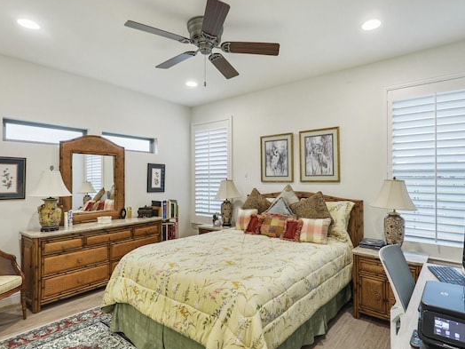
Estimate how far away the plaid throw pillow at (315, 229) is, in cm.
309.5
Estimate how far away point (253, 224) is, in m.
3.537
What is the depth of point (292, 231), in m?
3.190
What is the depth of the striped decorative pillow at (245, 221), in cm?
378.3
